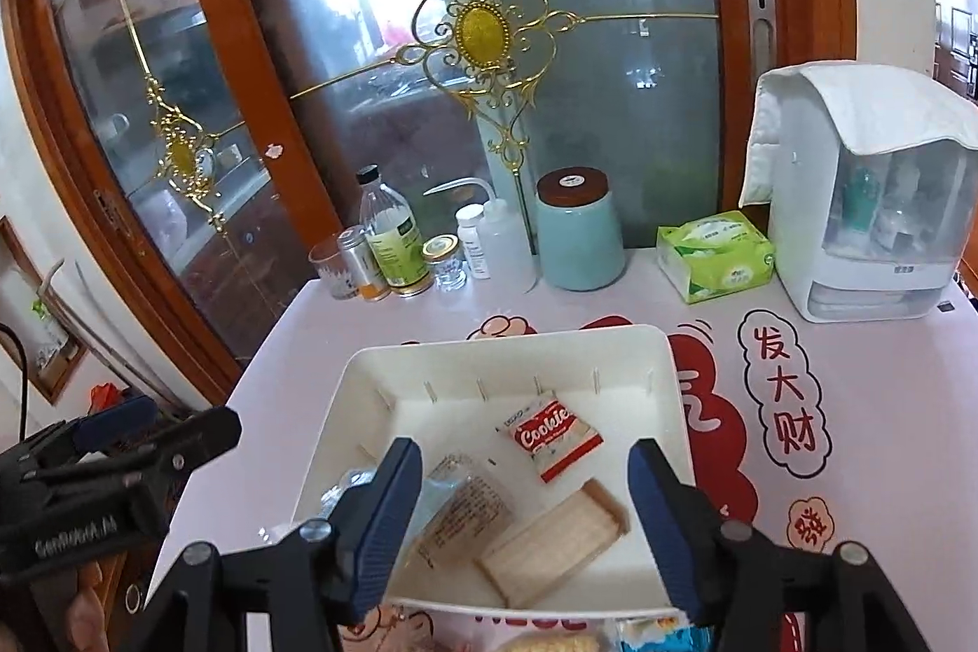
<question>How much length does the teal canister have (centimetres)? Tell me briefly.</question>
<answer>It's 16 centimetres long.</answer>
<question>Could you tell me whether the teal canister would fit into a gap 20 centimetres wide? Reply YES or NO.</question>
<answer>YES.</answer>
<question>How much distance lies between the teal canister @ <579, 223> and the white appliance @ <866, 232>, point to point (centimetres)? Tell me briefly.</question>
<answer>Just about 34 centimetres.</answer>
